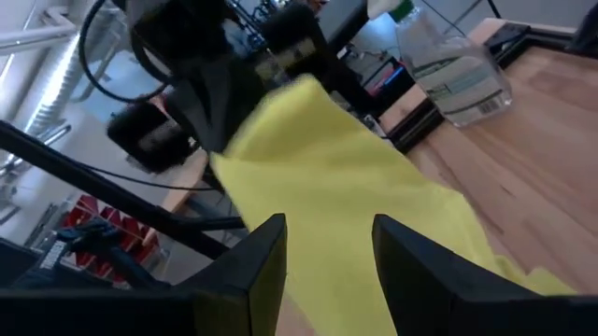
**checking depth order, pixel 532,209 or pixel 171,134 nearer the camera?**
Pixel 171,134.

**Give me the range from the camera to pixel 284,137. (Unit: centimetres)**
18.0 centimeters.

**How far does the camera sit from pixel 35,229? (Unit: centimetres)**
391.0 centimeters.

**What's the 3D distance pixel 23,117 to pixel 284,137? (Unit: centimetres)**
531.1 centimeters.

**What is the Euclidean distance between pixel 35,229 and pixel 532,209? (Unit: centimetres)**
518.5 centimeters.

**Less than 600 centimeters between the lens and pixel 40,38? Answer yes or no.**
Yes.

**Compared to pixel 247,264, how much farther from the lens is pixel 23,117? (Unit: centimetres)**
391.6 centimeters.

**How far are pixel 247,264 and pixel 40,38 from each other? (Unit: centimetres)**
464.5 centimeters.

